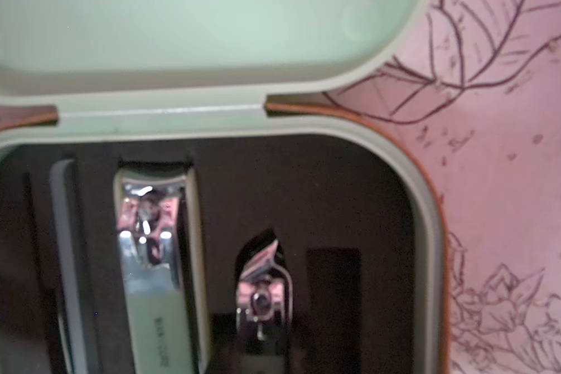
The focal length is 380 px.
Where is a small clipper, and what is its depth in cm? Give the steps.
Pixel: (158, 243)
Edges: (128, 321), (207, 314)
Apparent size = sqrt((207 - 128)^2 + (321 - 314)^2) = 79 px
True size: about 1.8 cm
Depth = focal length * true size / apparent size = 380 * 1.8 / 79 = 8.7 cm
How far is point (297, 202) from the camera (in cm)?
8.0
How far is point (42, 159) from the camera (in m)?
0.081
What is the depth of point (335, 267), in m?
0.082
